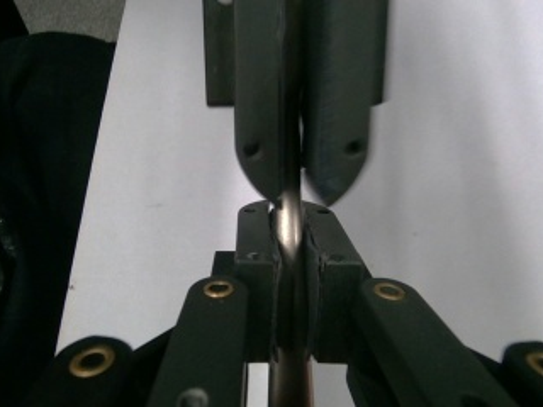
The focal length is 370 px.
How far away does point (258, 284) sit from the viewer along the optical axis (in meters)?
0.075

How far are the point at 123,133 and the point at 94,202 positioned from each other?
34 millimetres

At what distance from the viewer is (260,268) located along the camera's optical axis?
0.075m

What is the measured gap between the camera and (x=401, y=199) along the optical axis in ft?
0.511

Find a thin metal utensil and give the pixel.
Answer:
(291, 223)

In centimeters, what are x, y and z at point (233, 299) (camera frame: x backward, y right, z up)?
(-6.6, -0.7, -1.7)

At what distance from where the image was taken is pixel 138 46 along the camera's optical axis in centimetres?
17.9

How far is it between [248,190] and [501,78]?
0.130 metres

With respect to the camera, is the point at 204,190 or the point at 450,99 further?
the point at 450,99

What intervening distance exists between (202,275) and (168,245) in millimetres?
19

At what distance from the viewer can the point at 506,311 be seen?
0.141 metres

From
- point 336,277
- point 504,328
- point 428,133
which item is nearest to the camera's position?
point 336,277

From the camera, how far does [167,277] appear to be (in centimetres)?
14.1

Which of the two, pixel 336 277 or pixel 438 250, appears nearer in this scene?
pixel 336 277

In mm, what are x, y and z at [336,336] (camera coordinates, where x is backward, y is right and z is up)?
(-76, 13, -27)

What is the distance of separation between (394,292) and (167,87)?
14.3cm

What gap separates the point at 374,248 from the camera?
0.148m

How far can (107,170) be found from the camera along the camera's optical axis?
0.510ft
